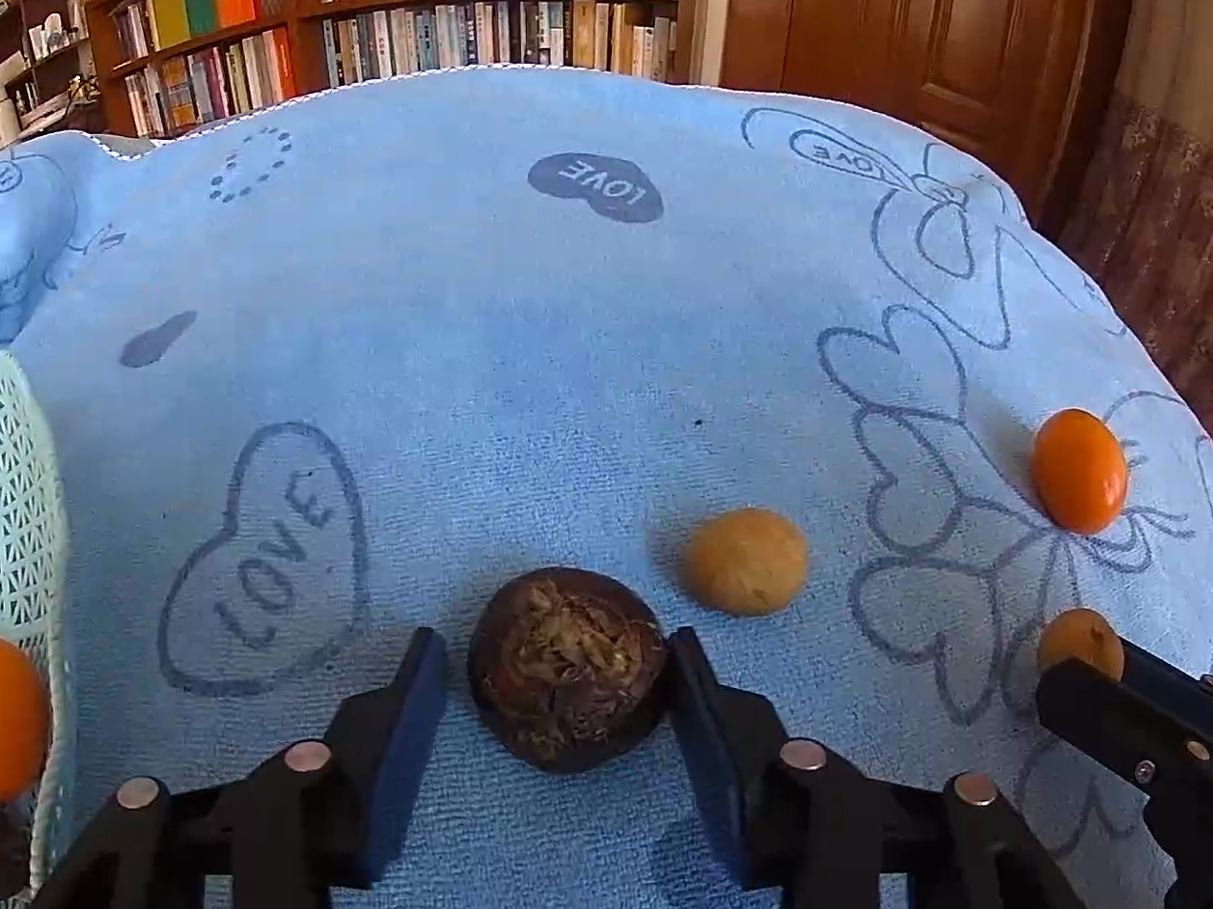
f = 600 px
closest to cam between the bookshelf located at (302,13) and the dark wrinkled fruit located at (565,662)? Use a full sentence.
Of the bookshelf located at (302,13) and the dark wrinkled fruit located at (565,662), nearest the camera position is the dark wrinkled fruit.
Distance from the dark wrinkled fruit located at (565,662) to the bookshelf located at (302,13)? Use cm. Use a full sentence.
The straight-line distance between the bookshelf located at (302,13) and the dark wrinkled fruit located at (565,662) is 140.3 cm.
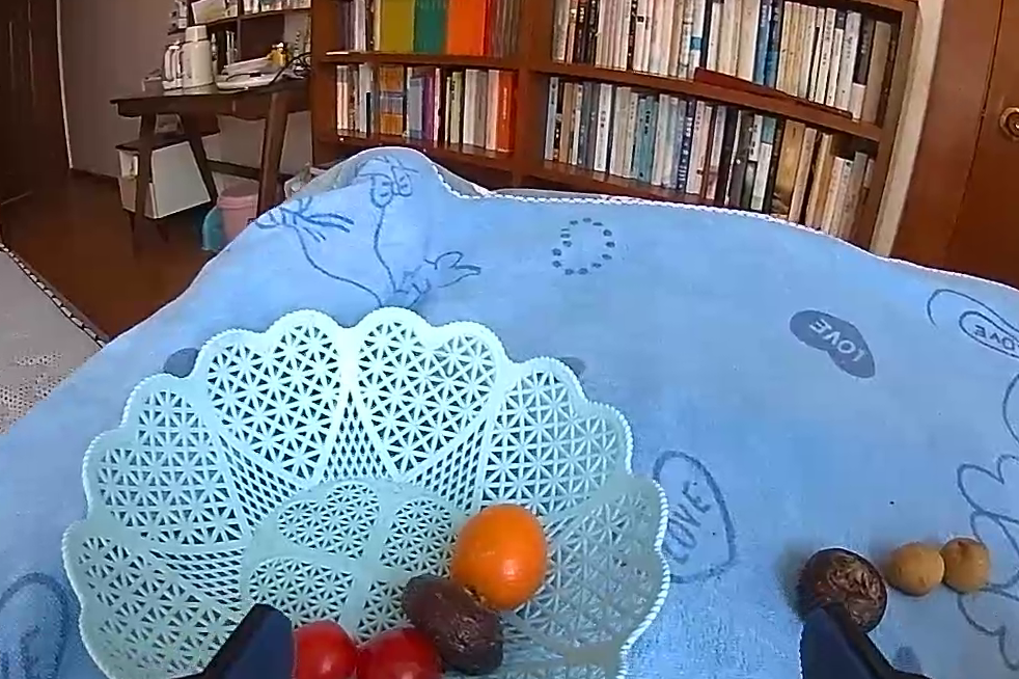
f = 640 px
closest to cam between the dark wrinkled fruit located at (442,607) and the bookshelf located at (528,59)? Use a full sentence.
Of the dark wrinkled fruit located at (442,607) and the bookshelf located at (528,59), nearest the camera position is the dark wrinkled fruit.
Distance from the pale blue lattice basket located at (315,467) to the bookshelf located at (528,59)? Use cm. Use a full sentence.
The straight-line distance between the bookshelf located at (528,59) and the pale blue lattice basket located at (315,467) is 134.3 cm.
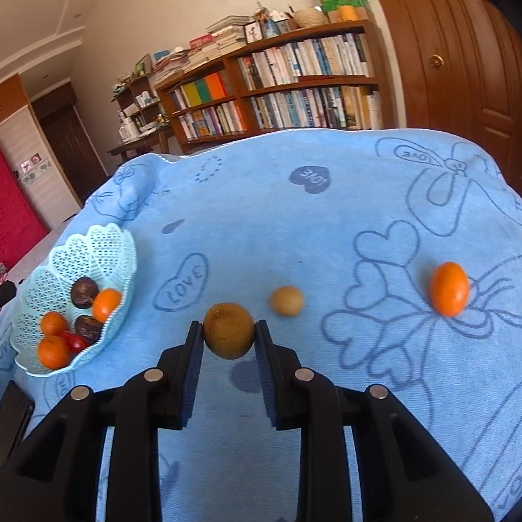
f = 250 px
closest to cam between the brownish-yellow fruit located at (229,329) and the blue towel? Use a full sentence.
Of the brownish-yellow fruit located at (229,329) and the blue towel, nearest the camera position is the brownish-yellow fruit.
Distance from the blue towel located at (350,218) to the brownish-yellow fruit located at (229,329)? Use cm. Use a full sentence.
The straight-line distance between the brownish-yellow fruit located at (229,329) and the blue towel located at (350,218) is 20.7 cm.
